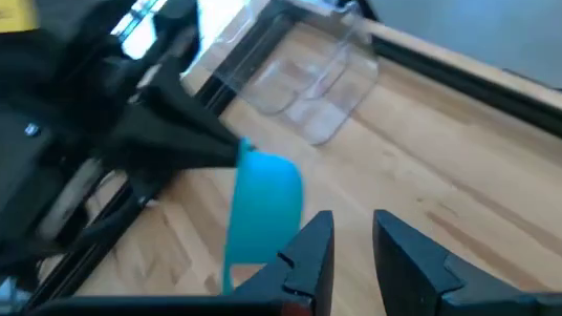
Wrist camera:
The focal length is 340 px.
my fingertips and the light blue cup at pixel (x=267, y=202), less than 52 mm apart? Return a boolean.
False
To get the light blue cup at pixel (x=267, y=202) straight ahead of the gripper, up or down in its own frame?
Down
